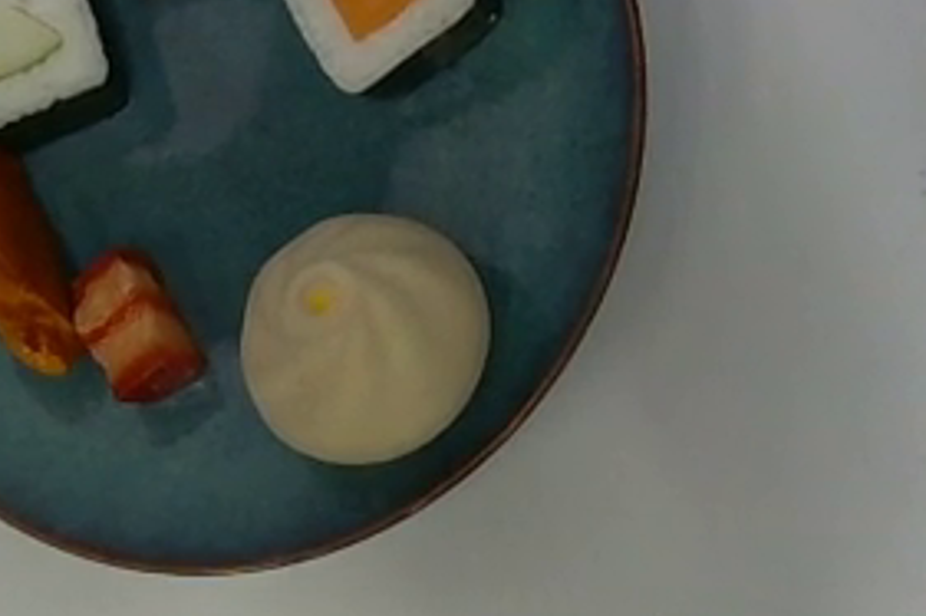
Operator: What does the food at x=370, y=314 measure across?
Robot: Roughly 2.2 in.
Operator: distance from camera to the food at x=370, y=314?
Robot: Roughly 11.0 in.
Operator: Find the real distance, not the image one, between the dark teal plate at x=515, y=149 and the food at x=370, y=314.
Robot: Roughly 2.4 in.
